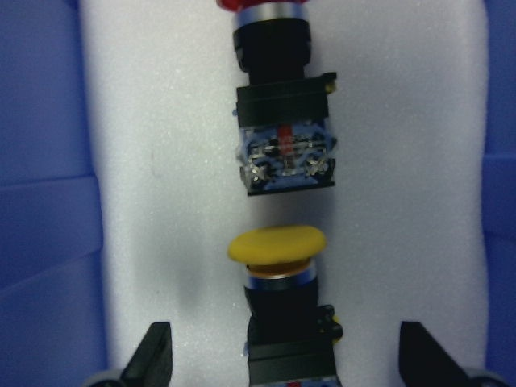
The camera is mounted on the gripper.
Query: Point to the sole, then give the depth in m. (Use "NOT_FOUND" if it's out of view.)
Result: NOT_FOUND
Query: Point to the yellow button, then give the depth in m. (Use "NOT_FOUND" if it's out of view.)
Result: (278,245), 0.144 meters
